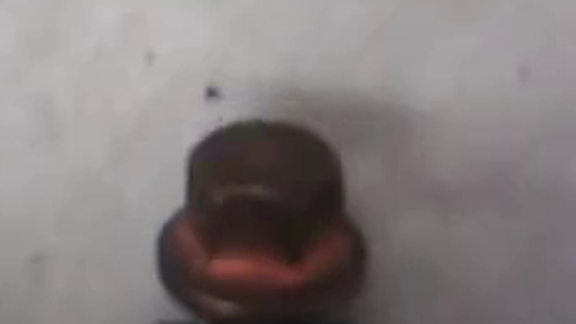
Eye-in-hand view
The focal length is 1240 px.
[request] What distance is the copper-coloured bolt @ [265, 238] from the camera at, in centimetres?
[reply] 10.1 cm
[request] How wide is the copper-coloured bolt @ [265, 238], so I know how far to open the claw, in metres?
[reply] 0.015 m
